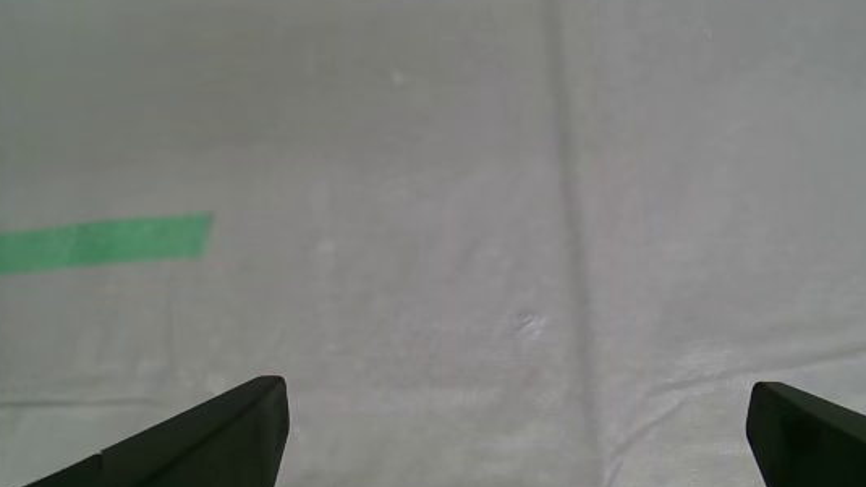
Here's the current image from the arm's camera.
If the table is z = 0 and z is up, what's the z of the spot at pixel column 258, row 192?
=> Its height is 0.0 inches.
